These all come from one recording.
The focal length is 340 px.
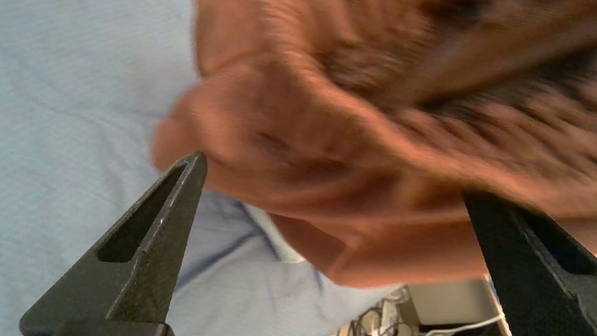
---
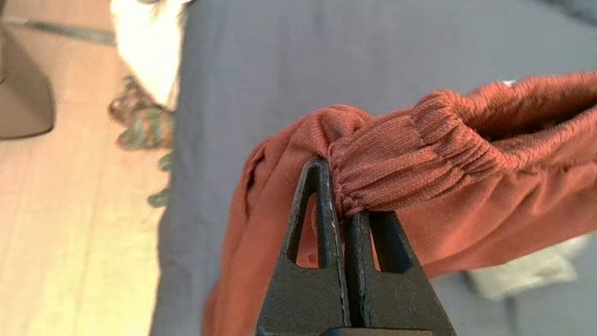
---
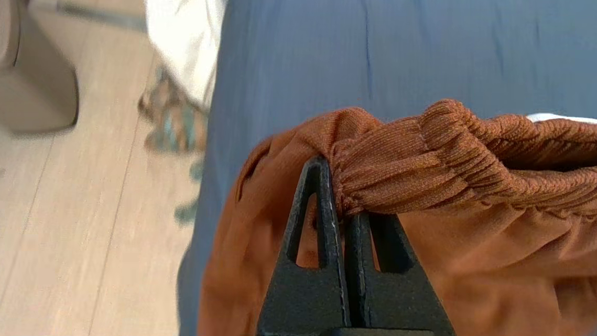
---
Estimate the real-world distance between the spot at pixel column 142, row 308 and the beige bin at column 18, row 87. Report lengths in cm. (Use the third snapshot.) ~58.7 cm.
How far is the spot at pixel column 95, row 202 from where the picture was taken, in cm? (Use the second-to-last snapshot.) ~108.3 cm.
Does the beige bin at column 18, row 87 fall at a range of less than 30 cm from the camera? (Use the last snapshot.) No.
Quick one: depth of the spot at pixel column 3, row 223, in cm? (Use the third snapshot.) ~88.0 cm.
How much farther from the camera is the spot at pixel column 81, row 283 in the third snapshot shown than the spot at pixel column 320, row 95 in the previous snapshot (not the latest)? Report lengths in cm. 17.3 cm.
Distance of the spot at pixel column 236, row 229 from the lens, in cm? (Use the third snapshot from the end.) ~47.4 cm.
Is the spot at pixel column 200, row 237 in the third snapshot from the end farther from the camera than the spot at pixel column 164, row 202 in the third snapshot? No.
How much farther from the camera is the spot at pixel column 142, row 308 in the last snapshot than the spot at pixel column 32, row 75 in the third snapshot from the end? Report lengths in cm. 45.6 cm.
